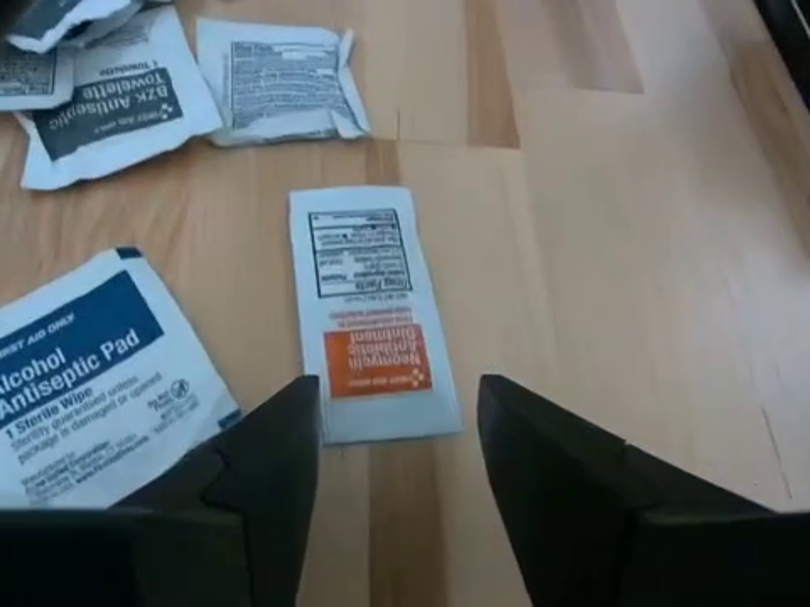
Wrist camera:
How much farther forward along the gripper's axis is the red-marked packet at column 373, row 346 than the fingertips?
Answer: 1.2 cm
